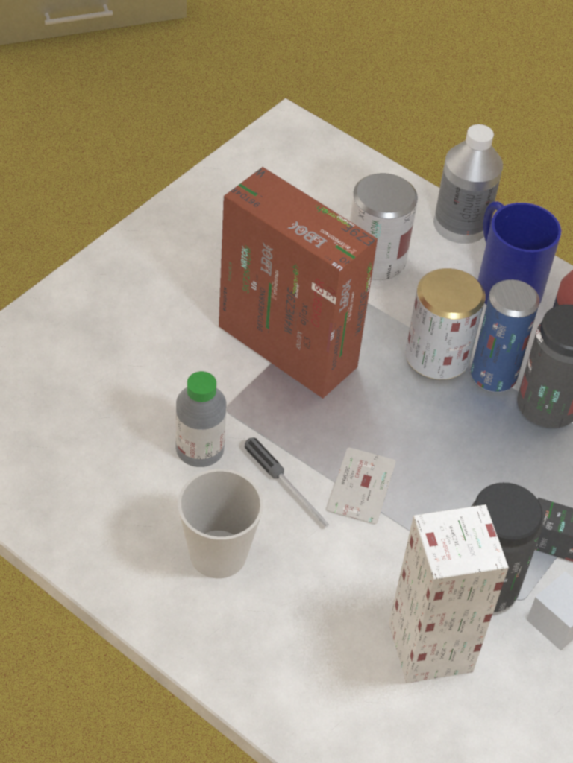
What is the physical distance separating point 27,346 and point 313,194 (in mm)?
419

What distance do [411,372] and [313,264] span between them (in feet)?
0.752

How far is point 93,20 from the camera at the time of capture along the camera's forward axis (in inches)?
134.47

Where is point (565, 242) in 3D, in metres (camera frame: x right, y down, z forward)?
(0.592, -0.296, 3.099)

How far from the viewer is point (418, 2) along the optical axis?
3.601 metres

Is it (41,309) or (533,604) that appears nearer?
(533,604)

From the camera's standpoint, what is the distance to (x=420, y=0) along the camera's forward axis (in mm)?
3608

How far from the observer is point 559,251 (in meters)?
3.081

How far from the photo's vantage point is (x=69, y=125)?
10.618ft

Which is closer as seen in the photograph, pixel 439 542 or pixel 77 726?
pixel 439 542

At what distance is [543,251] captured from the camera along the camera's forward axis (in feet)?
5.329

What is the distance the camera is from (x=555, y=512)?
4.829ft

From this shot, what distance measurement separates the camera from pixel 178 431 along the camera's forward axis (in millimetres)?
1509

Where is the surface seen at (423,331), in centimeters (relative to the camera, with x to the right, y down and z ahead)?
(14.8, -5.4, 157.9)

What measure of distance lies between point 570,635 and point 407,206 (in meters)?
0.521

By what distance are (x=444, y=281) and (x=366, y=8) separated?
215.6 centimetres

